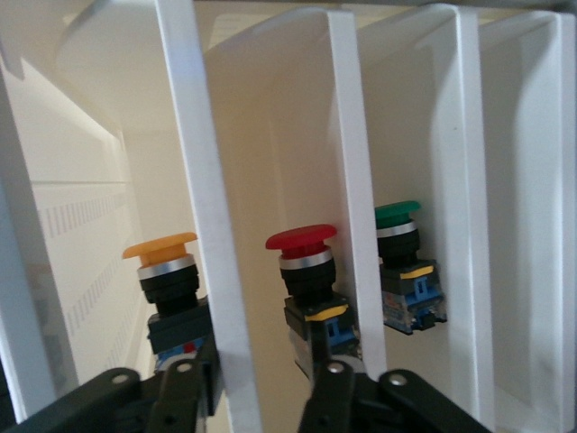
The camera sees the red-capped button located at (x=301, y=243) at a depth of 17.7 centimeters.
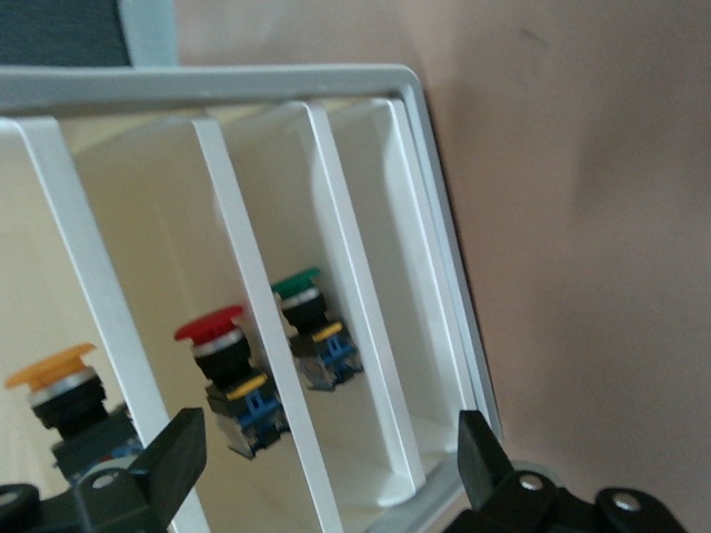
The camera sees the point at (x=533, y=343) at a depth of 28.5 centimeters.
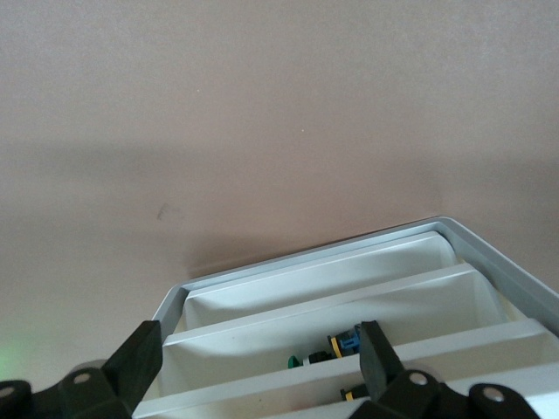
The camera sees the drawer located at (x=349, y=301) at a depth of 25.8 centimeters.
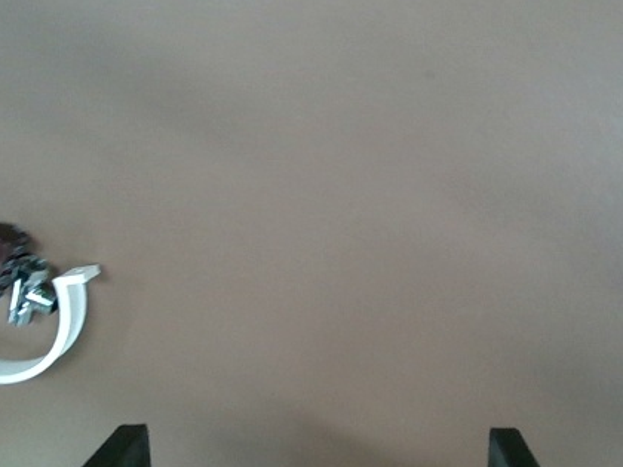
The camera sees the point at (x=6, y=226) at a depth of 48.5 centimeters.
